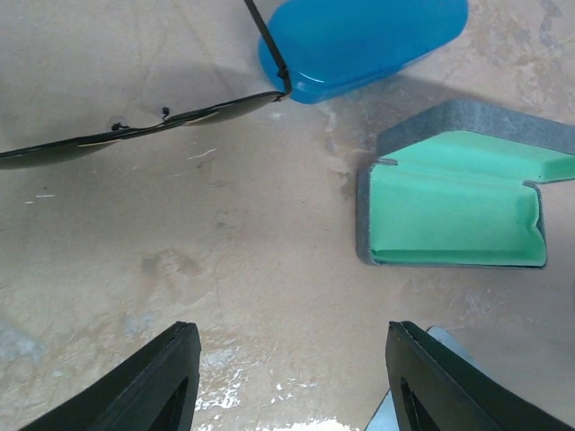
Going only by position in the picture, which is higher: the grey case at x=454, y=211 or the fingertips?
the grey case at x=454, y=211
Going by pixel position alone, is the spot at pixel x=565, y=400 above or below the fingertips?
below
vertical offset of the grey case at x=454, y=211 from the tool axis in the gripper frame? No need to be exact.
4 centimeters down
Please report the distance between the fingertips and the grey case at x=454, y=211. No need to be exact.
roughly 21 centimeters
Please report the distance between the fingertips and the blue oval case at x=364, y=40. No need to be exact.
roughly 18 centimeters
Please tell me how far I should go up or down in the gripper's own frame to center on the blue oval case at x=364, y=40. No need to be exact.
8 centimeters up
